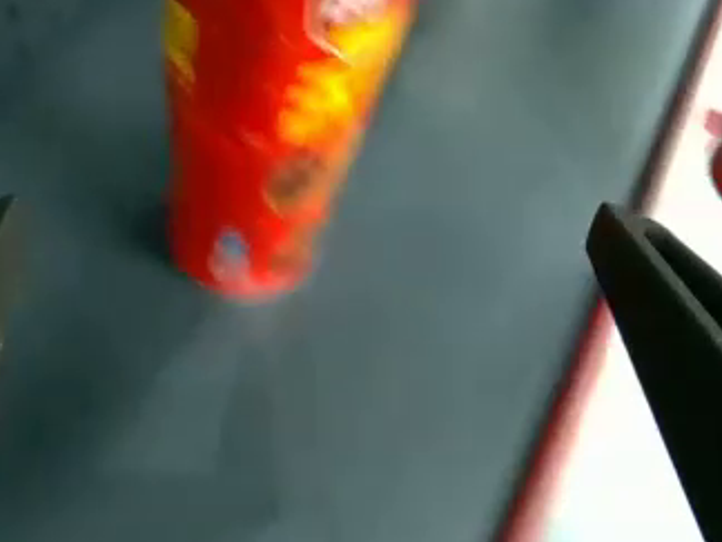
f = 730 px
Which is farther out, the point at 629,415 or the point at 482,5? The point at 482,5
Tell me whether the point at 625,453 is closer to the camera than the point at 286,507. No
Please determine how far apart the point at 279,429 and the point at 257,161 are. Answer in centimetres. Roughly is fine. 11 cm
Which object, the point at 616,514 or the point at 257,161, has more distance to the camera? The point at 616,514
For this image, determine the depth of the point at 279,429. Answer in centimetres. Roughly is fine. 28 cm
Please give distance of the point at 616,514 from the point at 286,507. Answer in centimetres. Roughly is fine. 13 cm
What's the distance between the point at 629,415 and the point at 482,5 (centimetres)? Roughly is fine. 25 cm
